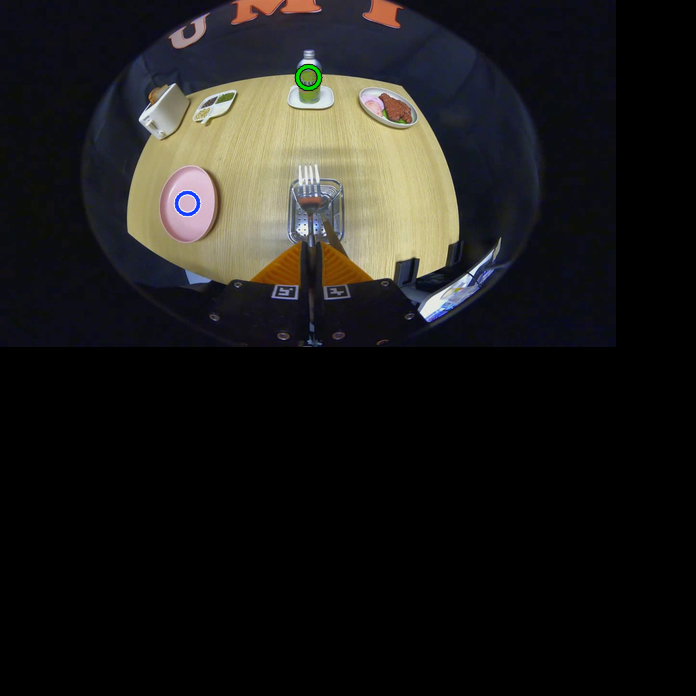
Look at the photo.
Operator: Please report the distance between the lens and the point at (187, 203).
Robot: 289 mm.
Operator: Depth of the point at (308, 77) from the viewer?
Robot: 297 mm.
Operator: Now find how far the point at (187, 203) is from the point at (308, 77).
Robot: 449 mm.
